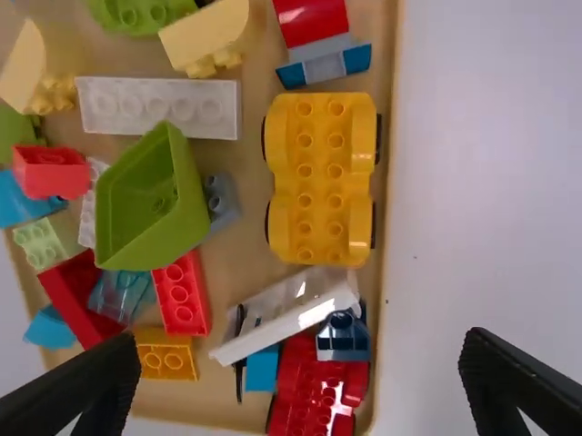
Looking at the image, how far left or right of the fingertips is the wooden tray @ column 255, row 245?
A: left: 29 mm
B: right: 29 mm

A

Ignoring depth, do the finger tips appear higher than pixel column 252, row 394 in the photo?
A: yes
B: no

A

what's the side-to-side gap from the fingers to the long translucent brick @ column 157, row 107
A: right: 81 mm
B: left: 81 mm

B

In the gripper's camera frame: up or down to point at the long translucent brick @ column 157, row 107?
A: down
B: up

B

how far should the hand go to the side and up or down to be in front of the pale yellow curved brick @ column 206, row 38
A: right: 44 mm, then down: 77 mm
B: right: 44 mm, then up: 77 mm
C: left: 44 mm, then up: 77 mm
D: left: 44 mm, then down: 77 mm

C

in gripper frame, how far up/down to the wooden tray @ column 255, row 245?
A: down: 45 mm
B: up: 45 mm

A

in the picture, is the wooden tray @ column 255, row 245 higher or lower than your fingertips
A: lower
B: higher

B

